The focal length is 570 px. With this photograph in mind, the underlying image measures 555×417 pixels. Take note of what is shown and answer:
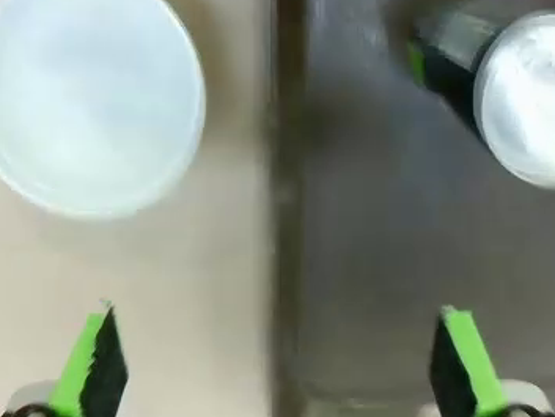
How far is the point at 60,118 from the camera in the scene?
0.286m

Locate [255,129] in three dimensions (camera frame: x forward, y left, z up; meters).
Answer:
(0.292, 0.011, 0.040)

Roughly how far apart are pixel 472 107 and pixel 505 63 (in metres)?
0.019

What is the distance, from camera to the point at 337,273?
1.066ft

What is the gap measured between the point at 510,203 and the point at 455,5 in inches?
4.85

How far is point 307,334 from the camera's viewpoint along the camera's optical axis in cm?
34.3

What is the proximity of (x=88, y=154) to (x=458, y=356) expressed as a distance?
23.3cm

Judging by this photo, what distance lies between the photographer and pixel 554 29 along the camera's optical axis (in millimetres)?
153

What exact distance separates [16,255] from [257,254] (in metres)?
0.148

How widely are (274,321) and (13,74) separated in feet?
0.648

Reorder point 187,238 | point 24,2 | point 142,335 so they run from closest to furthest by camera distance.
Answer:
point 24,2 < point 187,238 < point 142,335

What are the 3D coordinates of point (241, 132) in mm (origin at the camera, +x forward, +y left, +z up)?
(292, 19, 39)

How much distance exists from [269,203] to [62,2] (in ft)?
0.497

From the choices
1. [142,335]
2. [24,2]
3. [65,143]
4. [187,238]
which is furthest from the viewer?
[142,335]

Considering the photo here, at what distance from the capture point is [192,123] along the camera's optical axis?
9.73 inches

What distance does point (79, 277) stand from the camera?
0.330 m

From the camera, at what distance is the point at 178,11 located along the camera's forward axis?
10.46 inches

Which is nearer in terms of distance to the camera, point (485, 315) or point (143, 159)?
point (143, 159)

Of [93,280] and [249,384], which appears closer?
[93,280]

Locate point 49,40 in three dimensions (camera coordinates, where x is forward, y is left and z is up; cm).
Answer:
(26.7, 11.7, 8.5)

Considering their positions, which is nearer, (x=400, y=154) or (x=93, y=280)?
(x=400, y=154)

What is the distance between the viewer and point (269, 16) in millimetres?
257

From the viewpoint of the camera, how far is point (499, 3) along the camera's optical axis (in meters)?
0.260
